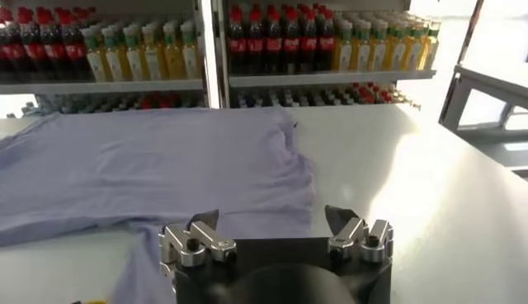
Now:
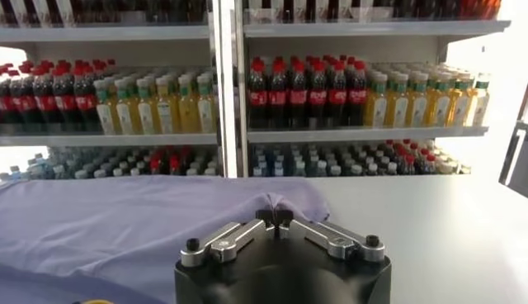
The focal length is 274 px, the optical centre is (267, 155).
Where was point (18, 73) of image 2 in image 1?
[3, 21]
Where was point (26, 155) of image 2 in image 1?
[19, 104]
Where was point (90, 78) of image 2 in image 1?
[76, 26]
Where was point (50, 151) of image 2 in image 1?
[42, 99]
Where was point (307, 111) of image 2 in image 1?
[282, 58]
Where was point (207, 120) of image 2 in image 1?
[192, 67]
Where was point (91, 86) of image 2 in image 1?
[79, 34]
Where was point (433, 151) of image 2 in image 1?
[392, 93]
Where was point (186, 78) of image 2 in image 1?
[169, 27]
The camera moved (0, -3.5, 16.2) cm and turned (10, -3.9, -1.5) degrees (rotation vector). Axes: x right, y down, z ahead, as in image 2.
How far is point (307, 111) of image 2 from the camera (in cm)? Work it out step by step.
Match in image 1: (282, 58)
Lens distortion: small
Without the rotation = (282, 58) rotated by (-10, 3.9, 1.5) degrees = (302, 109)
Disparity in x = 302 − 307 = -5 px, too small to triangulate
Depth by eye ≈ 99.8 cm
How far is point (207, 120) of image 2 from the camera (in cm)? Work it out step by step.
Match in image 1: (192, 67)
Lens distortion: small
Without the rotation = (192, 67) rotated by (-10, 3.9, 1.5) degrees = (216, 117)
Disparity in x = 216 − 207 = 9 px, too small to triangulate
Depth by eye ≈ 97.9 cm
